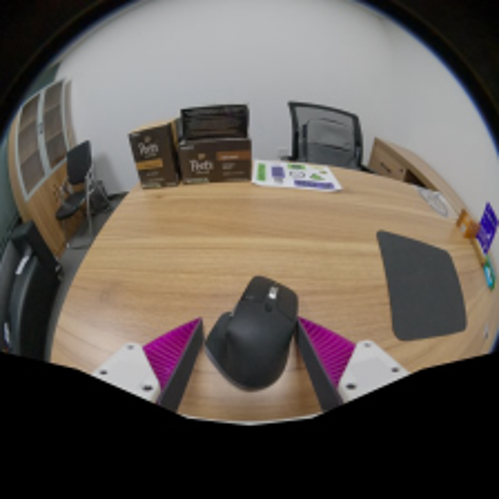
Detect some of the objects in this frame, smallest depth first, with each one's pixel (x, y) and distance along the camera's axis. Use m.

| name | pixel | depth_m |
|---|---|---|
| brown coffee box | [154, 145] | 0.317 |
| brown coffee box | [210, 159] | 0.358 |
| white printed paper sheet | [266, 172] | 0.433 |
| black mesh office chair | [321, 134] | 0.736 |

